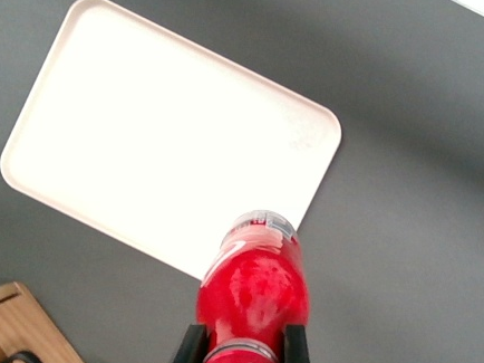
(1) Which side is the cream-white rectangular tray at 145,136 on compared to the small red coke bottle at 252,293 in the image, right or left?
Solution: Left.
(2) The cream-white rectangular tray at 145,136 doesn't move. Which direction in the frame, up or down, does the small red coke bottle at 252,293 have to travel to reach it?
Solution: Up.
(3) Check this for me: is the cream-white rectangular tray at 145,136 wider than 60 centimetres?
Solution: No.
